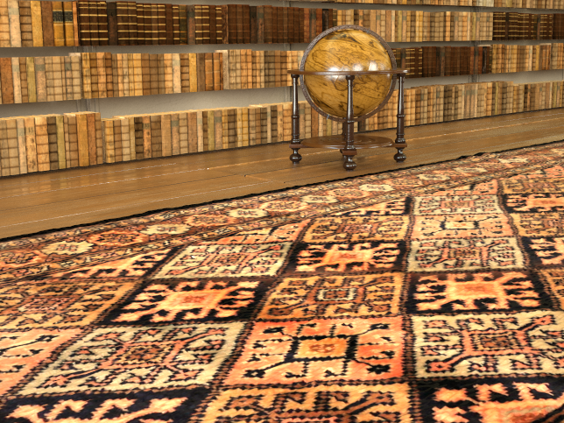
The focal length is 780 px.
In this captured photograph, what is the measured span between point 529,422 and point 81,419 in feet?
4.87

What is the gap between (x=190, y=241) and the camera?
4.95 meters

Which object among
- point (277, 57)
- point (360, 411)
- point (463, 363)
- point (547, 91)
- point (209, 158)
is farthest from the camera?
point (547, 91)

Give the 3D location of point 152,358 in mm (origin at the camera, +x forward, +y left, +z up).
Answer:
(3116, 517, -588)

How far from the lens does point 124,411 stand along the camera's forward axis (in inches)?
105

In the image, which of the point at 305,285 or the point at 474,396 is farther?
the point at 305,285

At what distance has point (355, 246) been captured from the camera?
15.7 ft

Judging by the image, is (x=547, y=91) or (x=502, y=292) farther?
(x=547, y=91)

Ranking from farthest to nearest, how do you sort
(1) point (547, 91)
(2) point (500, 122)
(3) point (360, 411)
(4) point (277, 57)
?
(1) point (547, 91)
(2) point (500, 122)
(4) point (277, 57)
(3) point (360, 411)

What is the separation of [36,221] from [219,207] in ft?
4.46

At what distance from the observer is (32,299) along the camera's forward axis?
384 centimetres

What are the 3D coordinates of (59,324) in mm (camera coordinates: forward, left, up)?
(3505, 1008, -510)

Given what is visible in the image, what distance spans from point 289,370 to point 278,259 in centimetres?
154

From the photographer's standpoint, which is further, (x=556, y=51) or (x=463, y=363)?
(x=556, y=51)

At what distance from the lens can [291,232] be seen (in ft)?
16.9

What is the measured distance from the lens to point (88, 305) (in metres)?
3.76

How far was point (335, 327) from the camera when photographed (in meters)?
3.44

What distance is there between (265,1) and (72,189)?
15.9 ft

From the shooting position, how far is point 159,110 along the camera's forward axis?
31.8 ft

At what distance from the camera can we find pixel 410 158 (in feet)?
28.1

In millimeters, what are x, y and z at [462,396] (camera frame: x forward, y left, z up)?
(2773, -635, -649)

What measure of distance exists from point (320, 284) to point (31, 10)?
5.27 meters

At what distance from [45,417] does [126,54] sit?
6.54m
